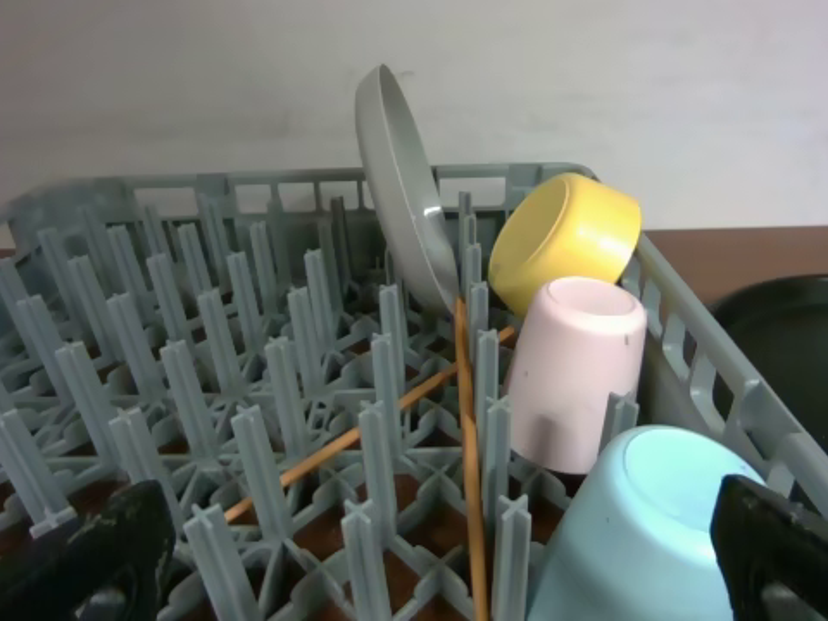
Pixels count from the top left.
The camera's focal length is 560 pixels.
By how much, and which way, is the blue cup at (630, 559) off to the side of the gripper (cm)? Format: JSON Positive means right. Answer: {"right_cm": 5.7}
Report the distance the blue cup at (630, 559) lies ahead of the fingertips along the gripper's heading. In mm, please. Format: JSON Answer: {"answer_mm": 48}
